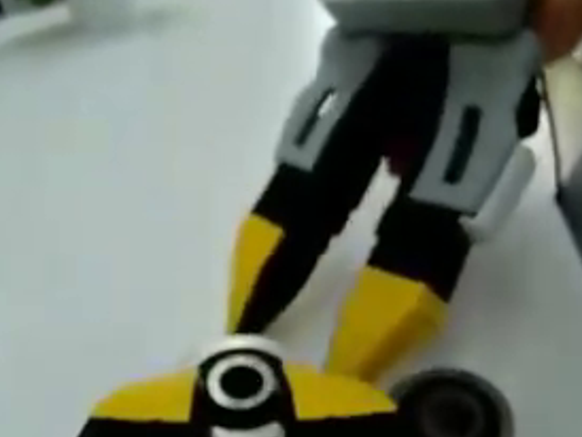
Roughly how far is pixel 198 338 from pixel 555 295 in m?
0.158

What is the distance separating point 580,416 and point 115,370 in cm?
17.1

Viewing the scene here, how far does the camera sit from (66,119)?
13.45 inches

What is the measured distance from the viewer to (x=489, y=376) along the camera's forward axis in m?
0.150

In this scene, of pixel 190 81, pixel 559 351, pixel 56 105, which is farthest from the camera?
pixel 190 81

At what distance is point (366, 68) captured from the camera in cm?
15.9

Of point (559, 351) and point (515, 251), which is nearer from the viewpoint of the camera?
point (559, 351)

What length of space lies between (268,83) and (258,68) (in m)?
0.047

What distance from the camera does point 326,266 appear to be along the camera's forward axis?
0.662 feet

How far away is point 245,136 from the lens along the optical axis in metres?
0.312

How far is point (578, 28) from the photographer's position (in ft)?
0.528

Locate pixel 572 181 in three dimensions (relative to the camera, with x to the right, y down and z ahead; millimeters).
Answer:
(182, -18, 250)

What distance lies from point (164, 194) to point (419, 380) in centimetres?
17.6

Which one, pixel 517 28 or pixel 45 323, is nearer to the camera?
pixel 517 28

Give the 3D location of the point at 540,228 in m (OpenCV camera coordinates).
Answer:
(0.139, 0.009, 0.224)

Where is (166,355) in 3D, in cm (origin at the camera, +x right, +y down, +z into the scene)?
(-4.4, 5.2, 15.8)

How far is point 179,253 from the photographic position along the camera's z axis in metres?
0.207

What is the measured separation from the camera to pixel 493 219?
0.396 feet

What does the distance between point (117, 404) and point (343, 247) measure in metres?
0.141

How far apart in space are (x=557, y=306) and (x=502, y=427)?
0.088 metres

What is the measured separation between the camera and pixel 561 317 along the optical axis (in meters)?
0.171

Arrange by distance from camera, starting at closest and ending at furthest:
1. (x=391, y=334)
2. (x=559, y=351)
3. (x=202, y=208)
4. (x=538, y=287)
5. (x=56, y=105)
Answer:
(x=391, y=334) < (x=559, y=351) < (x=538, y=287) < (x=202, y=208) < (x=56, y=105)

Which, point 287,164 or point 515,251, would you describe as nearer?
point 287,164
